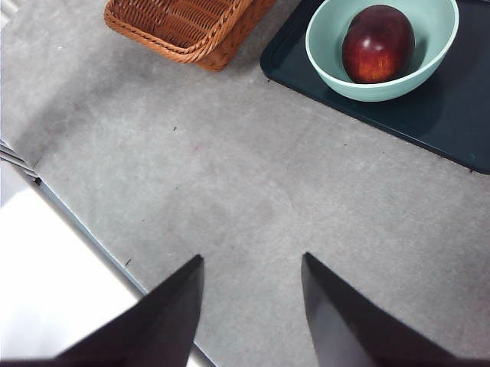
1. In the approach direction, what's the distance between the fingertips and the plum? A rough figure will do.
8 inches
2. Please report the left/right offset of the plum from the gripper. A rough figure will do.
4 inches right
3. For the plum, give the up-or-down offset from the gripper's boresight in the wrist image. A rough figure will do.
3 inches up
